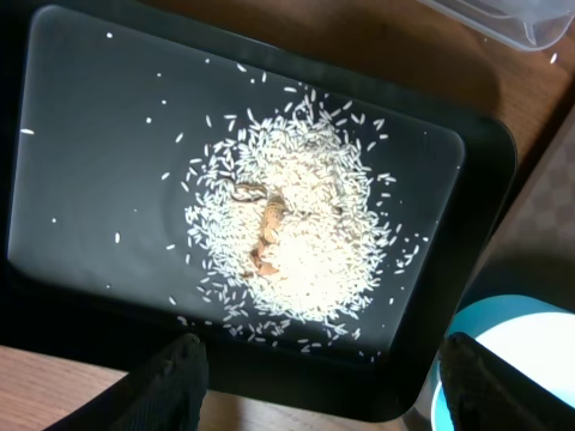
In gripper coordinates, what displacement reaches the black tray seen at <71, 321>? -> left: 15.1 centimetres; down: 8.9 centimetres; forward: 11.1 centimetres
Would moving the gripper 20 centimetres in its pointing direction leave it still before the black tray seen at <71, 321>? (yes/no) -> no
